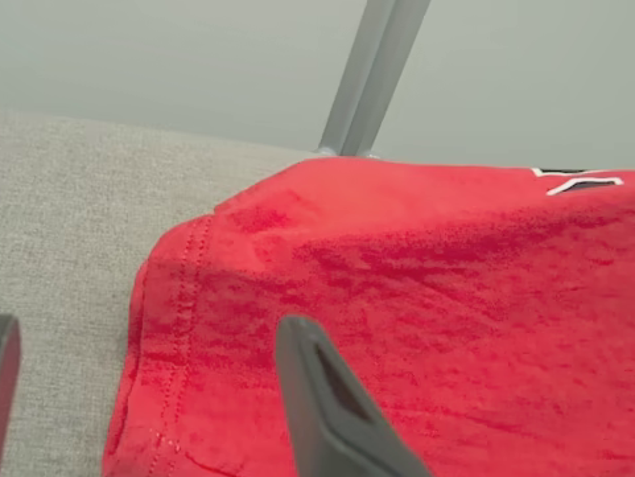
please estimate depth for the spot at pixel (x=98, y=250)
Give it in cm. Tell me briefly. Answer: That's 26.9 cm.
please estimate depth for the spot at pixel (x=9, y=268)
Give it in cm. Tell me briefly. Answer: That's 24.1 cm.
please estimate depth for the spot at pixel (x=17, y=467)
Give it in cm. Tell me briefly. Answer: That's 17.1 cm.
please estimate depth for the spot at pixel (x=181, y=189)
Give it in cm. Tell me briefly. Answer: That's 33.8 cm.
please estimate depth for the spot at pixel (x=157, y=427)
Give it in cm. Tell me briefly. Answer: That's 18.6 cm.
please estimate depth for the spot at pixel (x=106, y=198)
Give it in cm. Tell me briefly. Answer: That's 30.8 cm.
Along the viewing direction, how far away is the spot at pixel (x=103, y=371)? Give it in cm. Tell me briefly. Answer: The depth is 21.3 cm.
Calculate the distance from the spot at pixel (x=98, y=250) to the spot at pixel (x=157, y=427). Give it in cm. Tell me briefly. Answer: 10.8 cm
